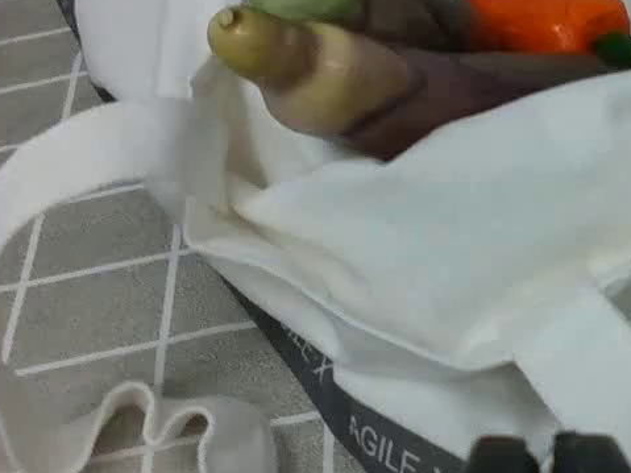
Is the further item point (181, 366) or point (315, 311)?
point (181, 366)

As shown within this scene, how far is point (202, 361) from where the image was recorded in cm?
34.1

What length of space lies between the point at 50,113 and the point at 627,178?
0.261 metres

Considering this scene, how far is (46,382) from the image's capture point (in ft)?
1.148

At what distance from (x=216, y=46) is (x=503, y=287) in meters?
0.079

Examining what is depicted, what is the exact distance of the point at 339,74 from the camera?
0.822 feet

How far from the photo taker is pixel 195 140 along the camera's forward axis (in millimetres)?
273

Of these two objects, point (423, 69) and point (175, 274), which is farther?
point (175, 274)

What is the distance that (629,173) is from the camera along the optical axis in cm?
26.1

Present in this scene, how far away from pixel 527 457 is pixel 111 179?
0.164 metres

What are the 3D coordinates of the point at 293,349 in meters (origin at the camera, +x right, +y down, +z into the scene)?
(-0.006, 0.030, 0.318)

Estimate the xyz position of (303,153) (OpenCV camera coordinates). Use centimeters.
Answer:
(-0.3, -1.9, 28.1)

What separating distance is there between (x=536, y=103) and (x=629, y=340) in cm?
6.1

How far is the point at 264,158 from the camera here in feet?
0.945

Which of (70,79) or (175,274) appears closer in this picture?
(175,274)

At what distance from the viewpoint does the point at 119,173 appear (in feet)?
0.841

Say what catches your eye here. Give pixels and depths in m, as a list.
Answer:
- short orange vegetable (547,12): 0.367 m

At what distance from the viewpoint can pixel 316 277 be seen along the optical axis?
27.4 cm
